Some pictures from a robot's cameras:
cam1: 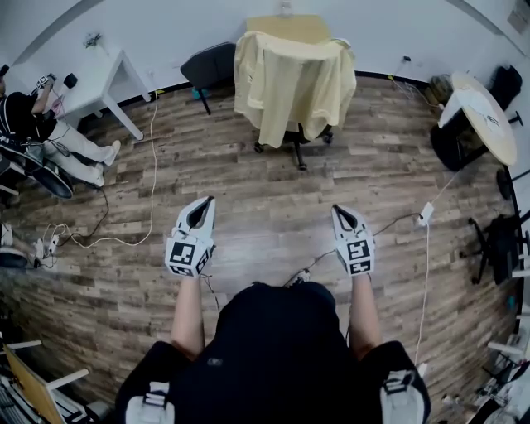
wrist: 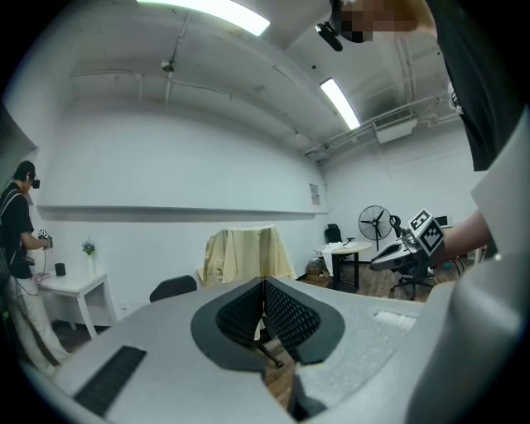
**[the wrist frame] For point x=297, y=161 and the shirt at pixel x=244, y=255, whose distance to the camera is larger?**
point x=297, y=161

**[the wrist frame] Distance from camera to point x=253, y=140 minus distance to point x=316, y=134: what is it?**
-0.55 m

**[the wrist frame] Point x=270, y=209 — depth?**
2.12 m

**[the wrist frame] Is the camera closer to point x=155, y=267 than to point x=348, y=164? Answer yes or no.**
yes

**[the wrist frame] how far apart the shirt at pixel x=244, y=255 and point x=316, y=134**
3.28 m

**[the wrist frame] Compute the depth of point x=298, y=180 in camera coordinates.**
2.75 m

